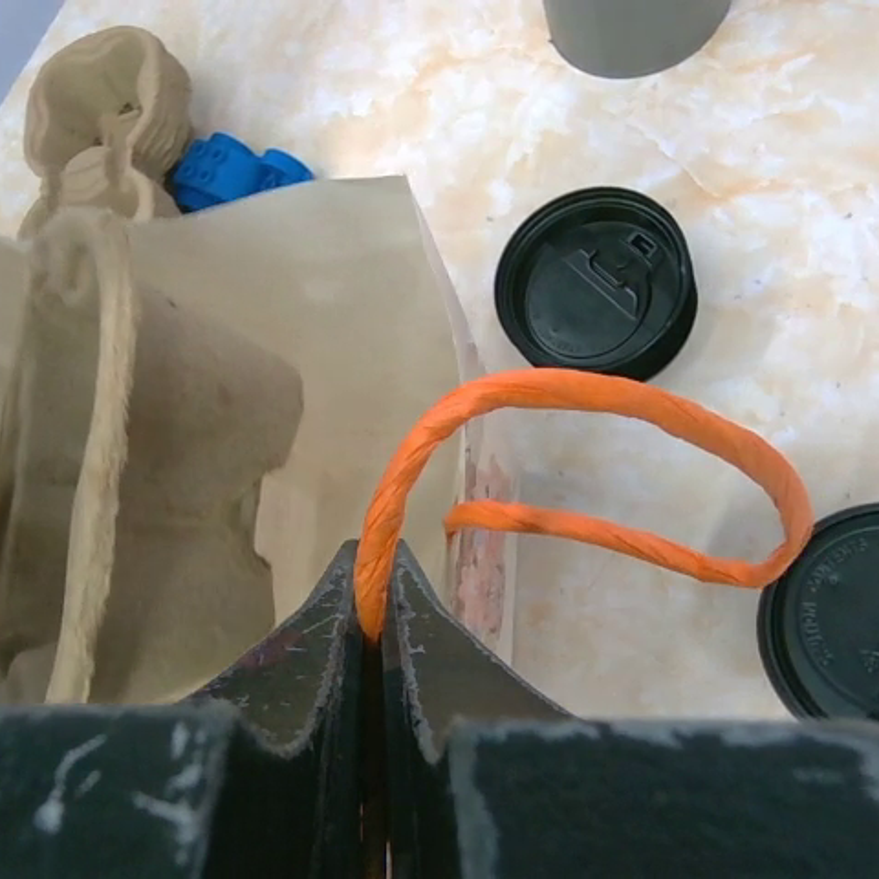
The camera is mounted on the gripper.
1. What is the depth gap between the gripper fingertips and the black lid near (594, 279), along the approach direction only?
The black lid near (594, 279): 23.0 centimetres.
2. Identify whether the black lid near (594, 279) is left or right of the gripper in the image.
Right.
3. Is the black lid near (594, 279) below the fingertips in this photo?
No.
